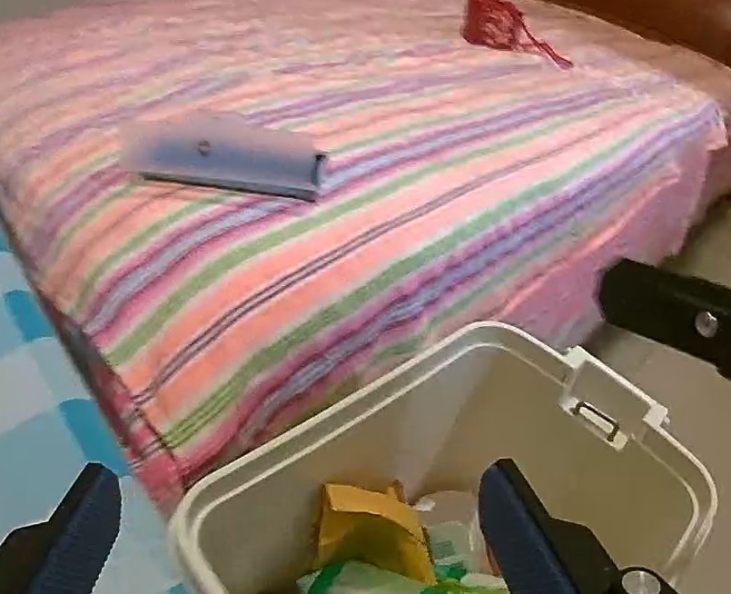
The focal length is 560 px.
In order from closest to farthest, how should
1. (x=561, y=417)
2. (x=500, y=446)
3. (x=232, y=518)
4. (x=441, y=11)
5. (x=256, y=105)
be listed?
(x=232, y=518) < (x=561, y=417) < (x=500, y=446) < (x=256, y=105) < (x=441, y=11)

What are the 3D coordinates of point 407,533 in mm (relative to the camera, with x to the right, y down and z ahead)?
(23, 119, 265)

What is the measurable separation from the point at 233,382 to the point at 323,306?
0.246 ft

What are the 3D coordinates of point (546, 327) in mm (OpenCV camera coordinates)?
(215, 34, 640)

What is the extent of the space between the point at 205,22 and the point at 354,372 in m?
0.86

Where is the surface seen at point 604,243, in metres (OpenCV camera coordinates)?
(0.312, -0.071, 0.680)

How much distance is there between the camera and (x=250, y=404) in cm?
29.7

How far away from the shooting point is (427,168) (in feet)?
1.53

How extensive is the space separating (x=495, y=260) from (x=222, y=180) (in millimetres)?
236

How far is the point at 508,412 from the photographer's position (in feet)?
1.04

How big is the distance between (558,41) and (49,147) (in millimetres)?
1150

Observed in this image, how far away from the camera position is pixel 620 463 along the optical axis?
0.27m

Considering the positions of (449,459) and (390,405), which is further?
(449,459)

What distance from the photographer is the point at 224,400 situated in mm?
286

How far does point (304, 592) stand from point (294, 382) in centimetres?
12.3

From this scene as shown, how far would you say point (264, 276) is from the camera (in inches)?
12.87

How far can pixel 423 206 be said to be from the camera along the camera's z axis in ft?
1.38

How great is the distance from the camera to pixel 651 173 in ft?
2.46

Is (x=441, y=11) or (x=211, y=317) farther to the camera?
(x=441, y=11)

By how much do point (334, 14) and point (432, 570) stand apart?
1101mm

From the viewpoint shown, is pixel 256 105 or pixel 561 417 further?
pixel 256 105

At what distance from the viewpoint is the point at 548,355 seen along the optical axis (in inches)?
11.60

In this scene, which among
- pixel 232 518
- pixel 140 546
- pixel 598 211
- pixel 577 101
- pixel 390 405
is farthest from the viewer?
pixel 577 101
